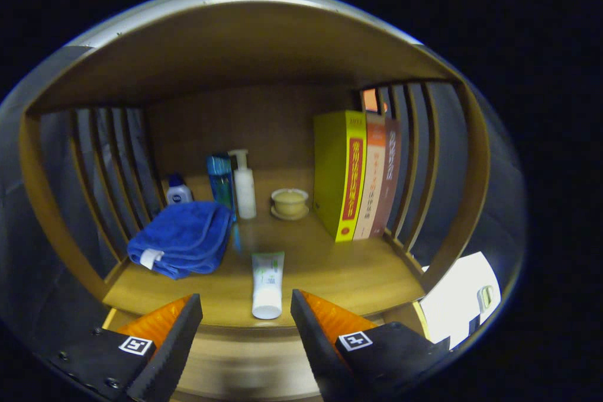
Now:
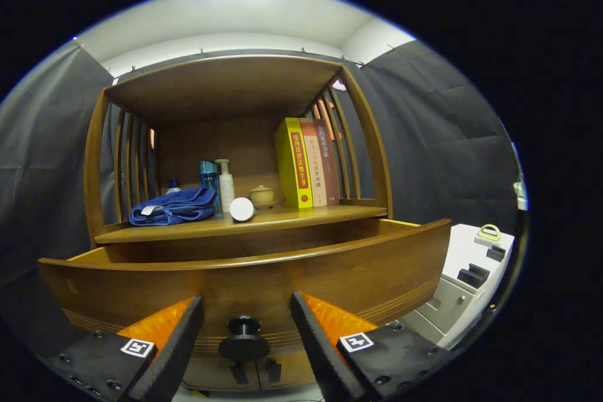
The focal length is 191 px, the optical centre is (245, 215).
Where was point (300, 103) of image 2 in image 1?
[363, 80]
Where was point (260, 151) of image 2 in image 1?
[292, 136]
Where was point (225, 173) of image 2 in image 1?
[242, 170]
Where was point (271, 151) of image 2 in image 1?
[308, 138]
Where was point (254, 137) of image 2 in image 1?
[286, 115]
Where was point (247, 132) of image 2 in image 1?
[275, 107]
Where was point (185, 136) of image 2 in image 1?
[184, 111]
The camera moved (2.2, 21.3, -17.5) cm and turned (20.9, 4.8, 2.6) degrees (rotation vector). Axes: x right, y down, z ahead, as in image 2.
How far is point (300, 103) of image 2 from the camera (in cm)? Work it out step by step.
In image 1: (363, 80)
Lens distortion: too large to triangulate
Depth: about 52.2 cm
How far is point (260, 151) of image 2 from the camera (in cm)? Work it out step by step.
In image 1: (292, 136)
Lens distortion: too large to triangulate
Depth: about 67.4 cm
